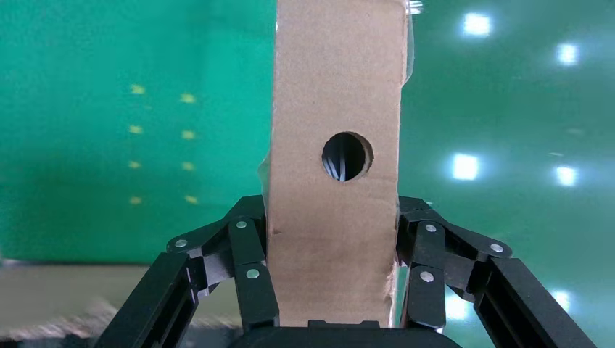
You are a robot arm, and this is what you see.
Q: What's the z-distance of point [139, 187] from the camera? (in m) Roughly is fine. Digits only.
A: 0.47
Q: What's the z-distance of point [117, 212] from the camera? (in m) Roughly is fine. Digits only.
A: 0.47
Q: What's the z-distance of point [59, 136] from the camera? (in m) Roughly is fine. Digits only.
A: 0.45
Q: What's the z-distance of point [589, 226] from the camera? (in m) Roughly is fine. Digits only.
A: 0.71
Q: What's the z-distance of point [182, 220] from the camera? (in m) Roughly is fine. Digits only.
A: 0.49
